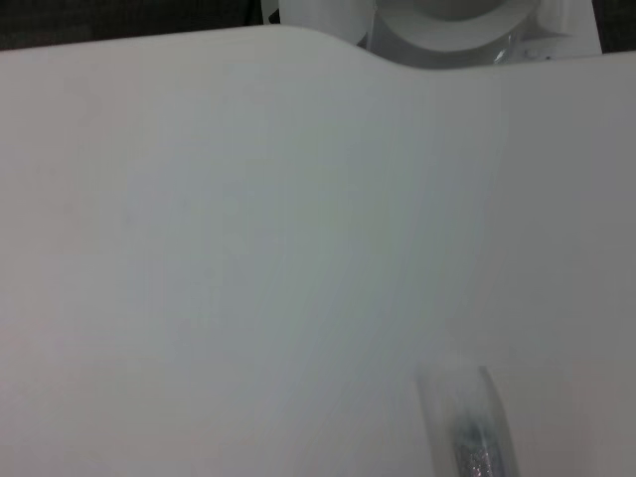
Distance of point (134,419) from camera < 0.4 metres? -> Yes.
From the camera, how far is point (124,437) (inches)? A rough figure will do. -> 8 inches.
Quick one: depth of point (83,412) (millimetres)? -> 206 millimetres.
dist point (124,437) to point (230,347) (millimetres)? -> 46 millimetres.
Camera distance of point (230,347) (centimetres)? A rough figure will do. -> 21 centimetres.
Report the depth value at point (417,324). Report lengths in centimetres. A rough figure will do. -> 21 centimetres.
